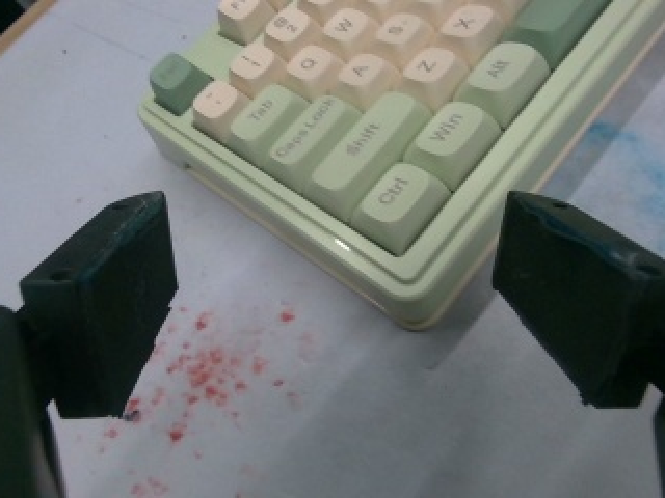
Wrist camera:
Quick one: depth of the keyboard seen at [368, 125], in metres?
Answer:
0.131 m.
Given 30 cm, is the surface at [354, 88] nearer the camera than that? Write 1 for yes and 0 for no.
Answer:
1
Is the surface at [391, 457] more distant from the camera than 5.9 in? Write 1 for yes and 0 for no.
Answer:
0
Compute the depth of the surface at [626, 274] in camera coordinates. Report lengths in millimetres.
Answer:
71 mm.
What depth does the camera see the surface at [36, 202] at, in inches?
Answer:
8.7 in.
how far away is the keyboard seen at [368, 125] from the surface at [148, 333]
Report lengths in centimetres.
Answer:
8.3 cm.
